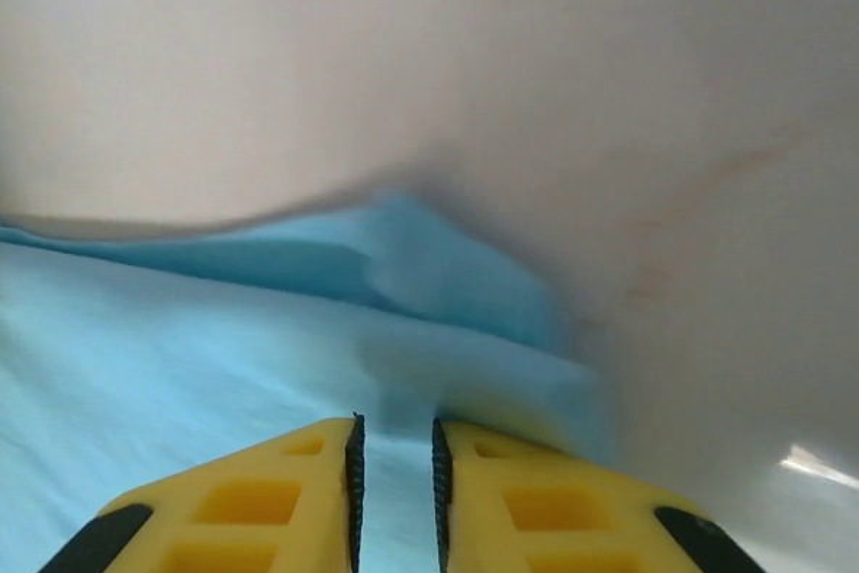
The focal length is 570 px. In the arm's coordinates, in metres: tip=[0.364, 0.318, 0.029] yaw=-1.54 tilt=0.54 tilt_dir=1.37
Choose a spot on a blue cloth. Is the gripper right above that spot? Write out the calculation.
Blue cloth: at (99, 376)
Where the gripper would land: (421, 421)
Offset right in the image ≈ -0.097 m
Offset up in the image ≈ -0.023 m (measured in the arm's xy plane; from this camera angle, the point appears above the landing spot)
Image right, in the arm's axes = (cos(yaw), sin(yaw)) = (cos(-1.54), sin(-1.54)) = (0.031, -1.000)
Image up, in the arm's axes = (-sin(yaw), cos(yaw)) = (1.000, 0.031)
Move = offset right × image right + offset up × image up = -0.097 × (0.031, -1.000) + (-0.023) × (1.000, 0.031) = (-0.026, 0.096) m
Target = tip + move = (0.364, 0.318) + (-0.026, 0.096) = (0.338, 0.414) m
Distance to move = √((-0.026)² + 0.096²) = 0.099 m
Lined up (within 0.02 m)? 0.099 ≥ 0.02, so no
